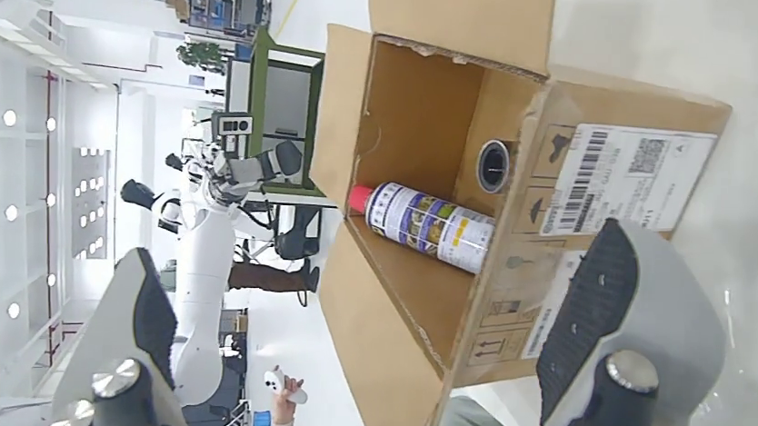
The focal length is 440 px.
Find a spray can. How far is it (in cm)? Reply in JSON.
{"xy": [448, 232], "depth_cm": 46.3}
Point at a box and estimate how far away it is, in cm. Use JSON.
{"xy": [589, 142], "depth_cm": 26.5}
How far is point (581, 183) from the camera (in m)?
0.279
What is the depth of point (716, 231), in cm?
29.6
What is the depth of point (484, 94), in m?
0.544
